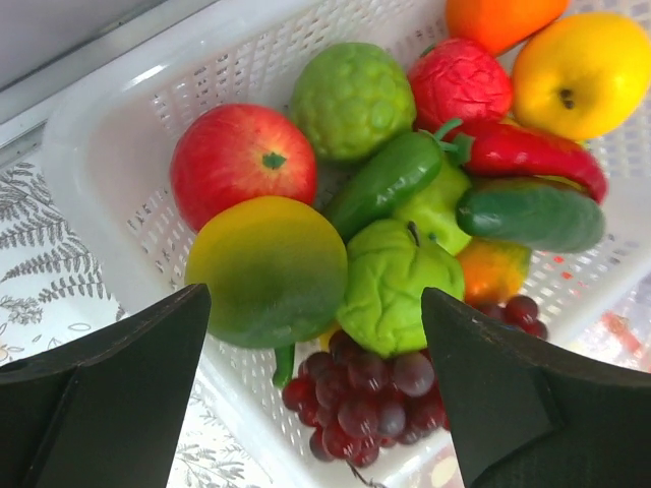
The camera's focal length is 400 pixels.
Q: Depth reading at the red chilli located at (529, 153), in mm?
A: 221 millimeters
Q: Give me the depth of the yellow-green mango located at (267, 268). Measure in mm.
A: 158 millimeters
Q: How far into the scene is the purple grapes located at (361, 401), counting from the camera, in mm?
A: 195 millimeters
Q: Could you estimate how far the yellow fruit located at (579, 71) is from the camera, in mm?
A: 220 millimeters
Q: Which is the far one, the green apple located at (397, 285) or pixel (334, 224)?
A: pixel (334, 224)
Q: Range to the red apple located at (242, 163), in mm?
A: 185 millimeters
Q: Distance, the cucumber located at (529, 214) to the red apple located at (242, 163), in mm?
A: 153 millimeters
Q: Checking: how far is the cucumber located at (529, 214) from my camera right now, in mm?
A: 213 millimeters
